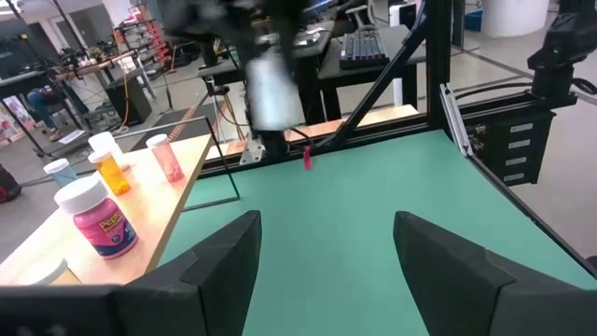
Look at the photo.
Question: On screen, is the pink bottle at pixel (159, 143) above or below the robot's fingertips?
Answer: above

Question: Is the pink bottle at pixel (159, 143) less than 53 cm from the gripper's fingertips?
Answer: yes

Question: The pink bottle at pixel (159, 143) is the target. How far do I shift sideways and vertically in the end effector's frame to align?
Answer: left by 196 mm and down by 44 mm

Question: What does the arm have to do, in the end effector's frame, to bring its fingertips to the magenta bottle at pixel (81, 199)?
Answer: left by 207 mm, down by 60 mm and forward by 145 mm

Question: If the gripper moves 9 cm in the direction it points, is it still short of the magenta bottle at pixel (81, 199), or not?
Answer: yes

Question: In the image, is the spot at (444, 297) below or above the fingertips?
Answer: below

